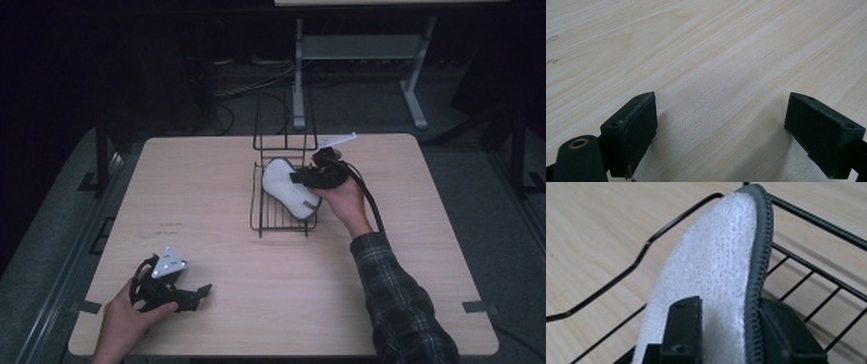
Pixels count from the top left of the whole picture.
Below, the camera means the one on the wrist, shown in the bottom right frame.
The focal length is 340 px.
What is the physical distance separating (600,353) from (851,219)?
0.205m

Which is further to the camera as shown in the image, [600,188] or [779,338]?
[600,188]

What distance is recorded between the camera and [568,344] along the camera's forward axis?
22.6 cm

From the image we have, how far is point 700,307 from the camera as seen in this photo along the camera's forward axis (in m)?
0.099

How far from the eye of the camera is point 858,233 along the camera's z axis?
0.254 meters

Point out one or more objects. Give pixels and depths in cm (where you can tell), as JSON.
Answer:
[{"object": "white slipper-like insole", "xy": [715, 285], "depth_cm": 11.8}, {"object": "black wire rack", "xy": [851, 239]}]

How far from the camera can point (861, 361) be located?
7.46 inches

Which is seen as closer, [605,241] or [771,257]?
[771,257]

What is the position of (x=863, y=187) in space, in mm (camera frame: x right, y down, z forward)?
(125, -68, 286)

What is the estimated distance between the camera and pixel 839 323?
0.681 ft

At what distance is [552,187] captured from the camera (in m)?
0.358

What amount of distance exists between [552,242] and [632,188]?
90 mm

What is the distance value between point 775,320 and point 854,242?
0.321ft

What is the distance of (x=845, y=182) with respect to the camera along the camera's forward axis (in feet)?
0.961

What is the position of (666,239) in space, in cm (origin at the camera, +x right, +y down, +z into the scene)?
(-3.2, -2.6, 27.9)

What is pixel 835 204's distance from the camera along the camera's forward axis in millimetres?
277

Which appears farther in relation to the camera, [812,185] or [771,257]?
[812,185]

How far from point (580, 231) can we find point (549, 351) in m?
0.120
